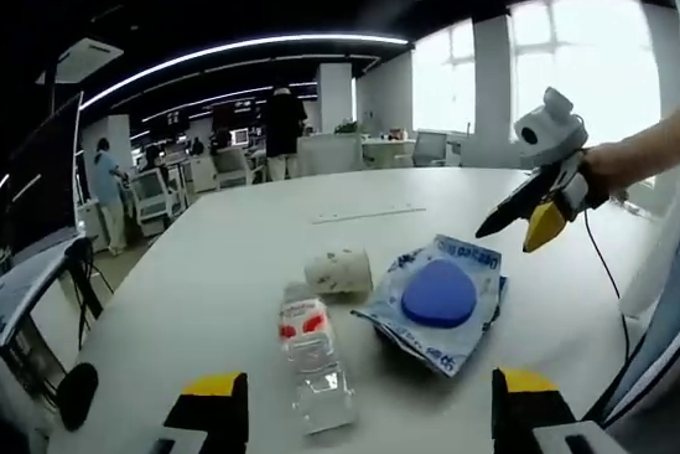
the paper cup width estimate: 5 centimetres
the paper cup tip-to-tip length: 8 centimetres
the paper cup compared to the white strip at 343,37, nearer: the paper cup
